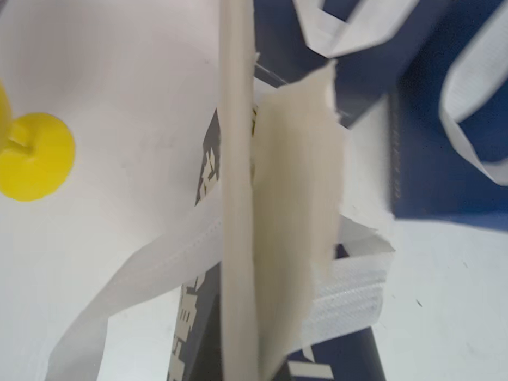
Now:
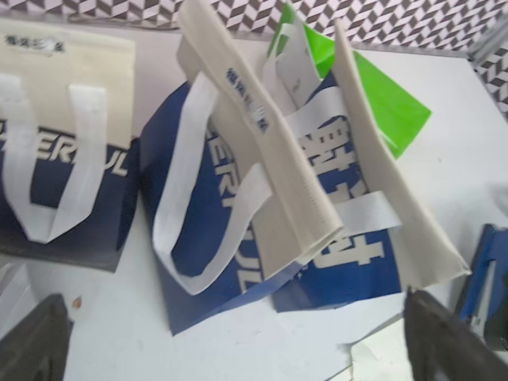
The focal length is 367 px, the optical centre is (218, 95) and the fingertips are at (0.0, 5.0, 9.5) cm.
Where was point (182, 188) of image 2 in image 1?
out of view
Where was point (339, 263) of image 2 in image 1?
out of view
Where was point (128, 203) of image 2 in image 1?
[424, 43]
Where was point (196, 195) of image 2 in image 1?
out of view
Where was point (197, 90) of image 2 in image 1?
out of view
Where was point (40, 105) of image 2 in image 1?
out of view
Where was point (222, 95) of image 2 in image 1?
out of view
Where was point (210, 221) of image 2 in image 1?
out of view
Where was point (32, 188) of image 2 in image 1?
out of view
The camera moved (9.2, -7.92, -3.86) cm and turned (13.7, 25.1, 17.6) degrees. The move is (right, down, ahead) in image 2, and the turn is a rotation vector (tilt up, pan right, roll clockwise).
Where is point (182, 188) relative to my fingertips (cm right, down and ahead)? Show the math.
Match in image 1: out of view, so can't triangulate
Depth ≈ 31.5 cm
Right of the camera ≈ -3.1 cm
Down from the camera ≈ 7.5 cm
From the fingertips = (right, down, depth) - fingertips = (-3.1, 7.5, 31.5) - (0.0, 5.0, 9.5) = (-3.1, 2.5, 22.0) cm
Between the fingers? no
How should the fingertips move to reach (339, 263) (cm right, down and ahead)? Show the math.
Match in image 1: out of view, so can't triangulate
Depth ≈ 32.1 cm
Right of the camera ≈ 10.5 cm
Down from the camera ≈ 13.6 cm
From the fingertips = (right, down, depth) - fingertips = (10.5, 13.6, 32.1) - (0.0, 5.0, 9.5) = (10.5, 8.6, 22.6) cm
Between the fingers? no
